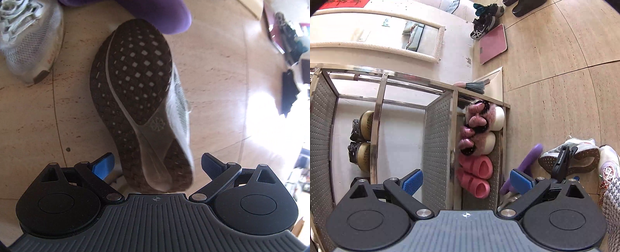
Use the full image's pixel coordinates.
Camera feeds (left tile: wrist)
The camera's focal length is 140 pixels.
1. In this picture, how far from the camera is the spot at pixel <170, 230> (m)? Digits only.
0.043
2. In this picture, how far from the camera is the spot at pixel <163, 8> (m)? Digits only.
0.117
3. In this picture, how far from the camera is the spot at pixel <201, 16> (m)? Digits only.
0.230
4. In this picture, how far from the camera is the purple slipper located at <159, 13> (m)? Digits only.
0.123
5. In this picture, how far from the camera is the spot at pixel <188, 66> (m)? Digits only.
0.240
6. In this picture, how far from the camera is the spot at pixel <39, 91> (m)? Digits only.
0.138
